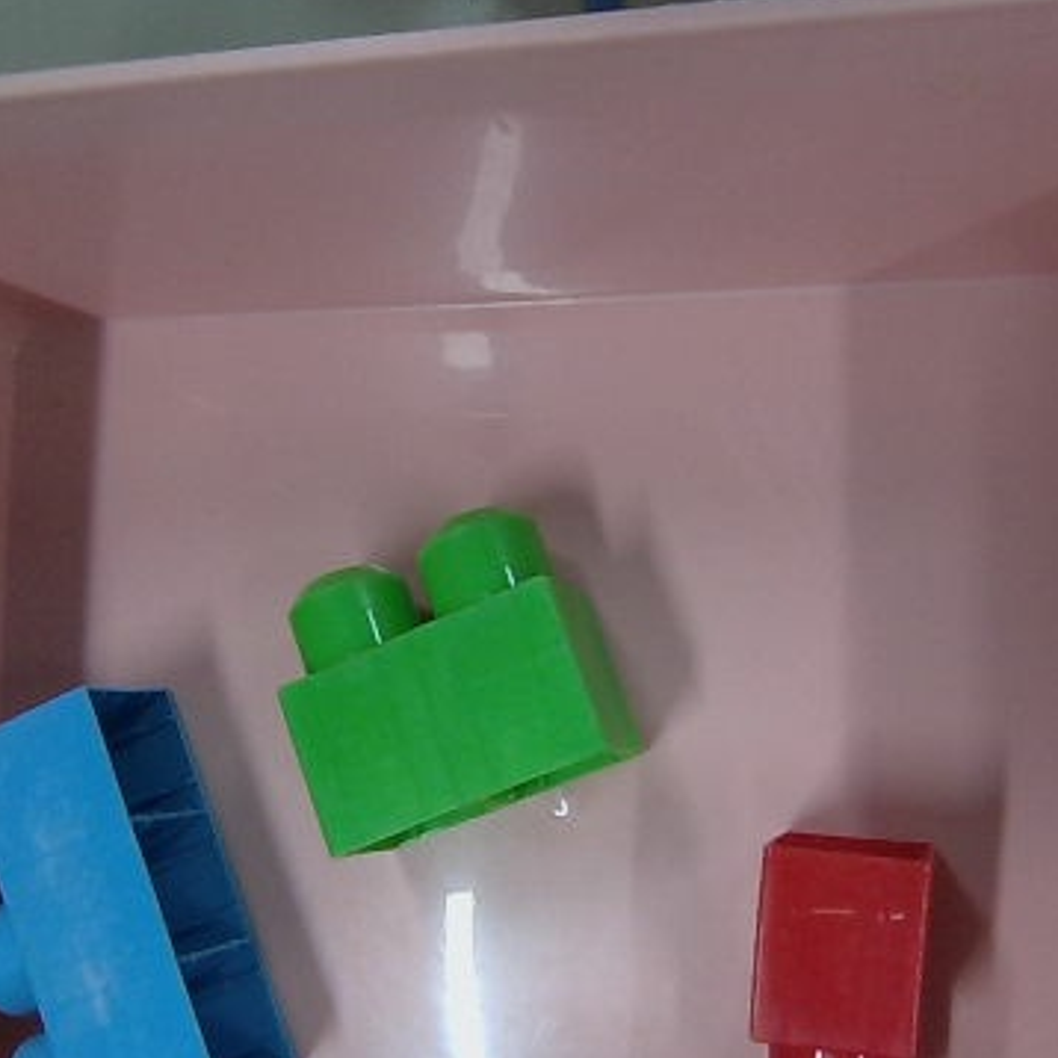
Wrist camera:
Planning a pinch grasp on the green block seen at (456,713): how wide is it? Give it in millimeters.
Probably around 68 millimeters.
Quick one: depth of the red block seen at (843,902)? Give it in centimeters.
Approximately 25.8 centimeters.
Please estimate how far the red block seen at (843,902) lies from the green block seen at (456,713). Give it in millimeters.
It's about 85 millimeters.
